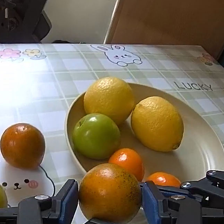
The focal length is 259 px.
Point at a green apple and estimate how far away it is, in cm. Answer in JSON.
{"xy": [96, 135], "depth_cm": 24.4}
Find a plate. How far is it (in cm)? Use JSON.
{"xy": [200, 157], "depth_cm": 30.8}
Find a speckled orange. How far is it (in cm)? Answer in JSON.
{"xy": [109, 192], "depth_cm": 13.7}
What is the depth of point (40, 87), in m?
0.34
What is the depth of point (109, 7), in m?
1.22
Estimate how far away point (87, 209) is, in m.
0.14
